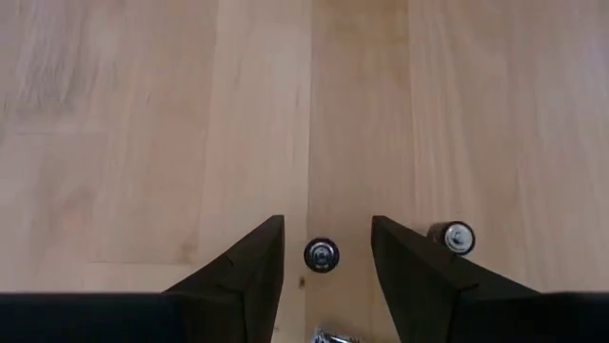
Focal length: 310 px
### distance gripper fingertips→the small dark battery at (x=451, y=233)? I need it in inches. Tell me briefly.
The small dark battery at (x=451, y=233) lies roughly 1.5 in from the fingertips.

